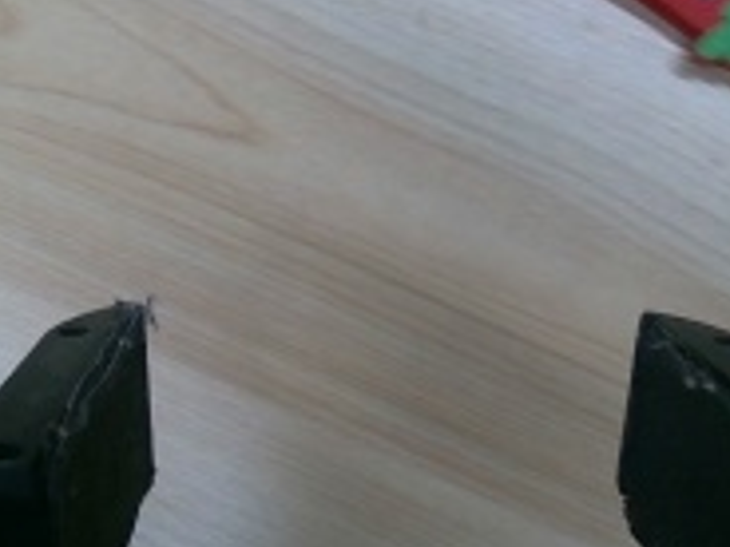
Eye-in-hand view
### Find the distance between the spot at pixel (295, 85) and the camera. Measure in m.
0.155 m

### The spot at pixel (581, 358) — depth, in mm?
151 mm

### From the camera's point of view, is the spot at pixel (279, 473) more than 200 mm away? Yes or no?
no

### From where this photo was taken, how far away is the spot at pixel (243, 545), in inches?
5.9 in

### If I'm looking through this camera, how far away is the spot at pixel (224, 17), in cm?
15.6 cm

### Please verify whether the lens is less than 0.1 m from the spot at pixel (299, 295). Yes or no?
no

